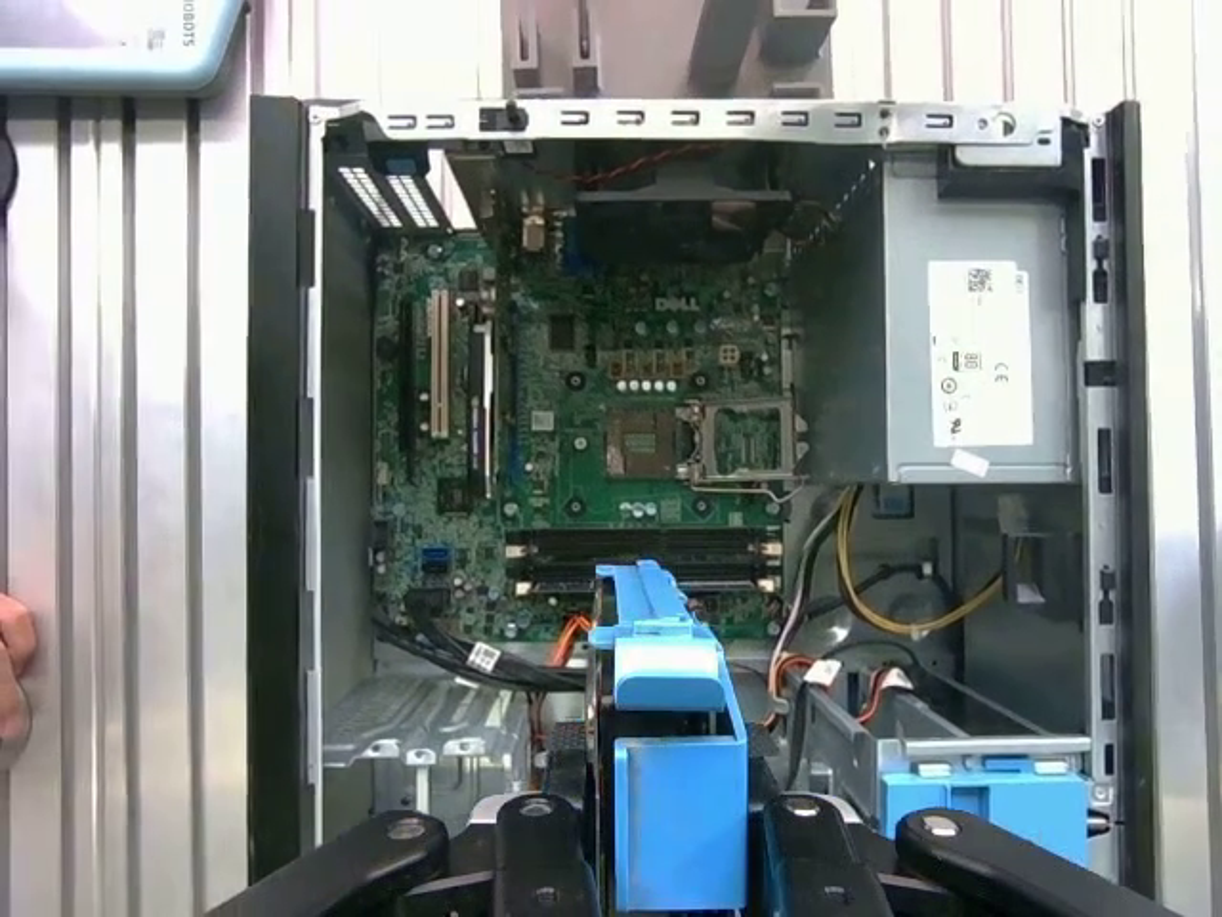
- the processor chip at (638, 434) real width: 4.1cm
- range the green motherboard at (579, 415) to the processor chip at (638, 434): 3.7cm
- lens-to-processor chip at (638, 434) distance: 45.2cm
